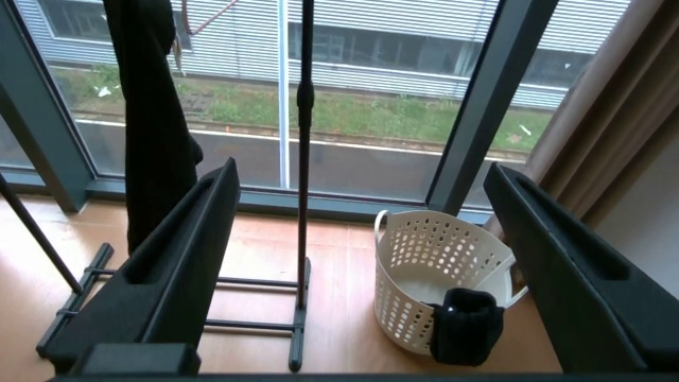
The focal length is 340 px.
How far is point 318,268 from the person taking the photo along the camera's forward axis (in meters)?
1.384

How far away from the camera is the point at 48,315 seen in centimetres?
115.5

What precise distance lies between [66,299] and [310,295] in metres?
0.866

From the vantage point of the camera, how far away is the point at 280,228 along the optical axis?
4.999 feet

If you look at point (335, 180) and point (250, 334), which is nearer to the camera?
point (250, 334)

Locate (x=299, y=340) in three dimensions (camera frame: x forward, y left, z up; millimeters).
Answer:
(1140, 126, -500)

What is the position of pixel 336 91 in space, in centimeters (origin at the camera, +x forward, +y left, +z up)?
(135.3, 0.2, 38.8)

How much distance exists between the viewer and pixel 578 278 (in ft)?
0.408

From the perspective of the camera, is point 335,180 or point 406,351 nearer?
point 406,351

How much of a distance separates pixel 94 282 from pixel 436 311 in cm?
121.9

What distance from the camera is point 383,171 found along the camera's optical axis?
1.636 meters

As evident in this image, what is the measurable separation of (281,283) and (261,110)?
69.3 centimetres

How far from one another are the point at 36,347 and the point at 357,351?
1019 millimetres

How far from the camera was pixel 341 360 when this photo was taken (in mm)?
1111

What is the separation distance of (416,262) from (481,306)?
1.393 feet

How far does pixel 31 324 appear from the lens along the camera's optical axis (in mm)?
1129

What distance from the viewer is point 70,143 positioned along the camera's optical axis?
1453mm

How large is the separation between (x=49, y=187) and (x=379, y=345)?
1.475m

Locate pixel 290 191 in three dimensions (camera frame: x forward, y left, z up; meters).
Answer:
(1.665, 0.228, -0.006)

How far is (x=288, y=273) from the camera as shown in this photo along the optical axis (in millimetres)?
1356
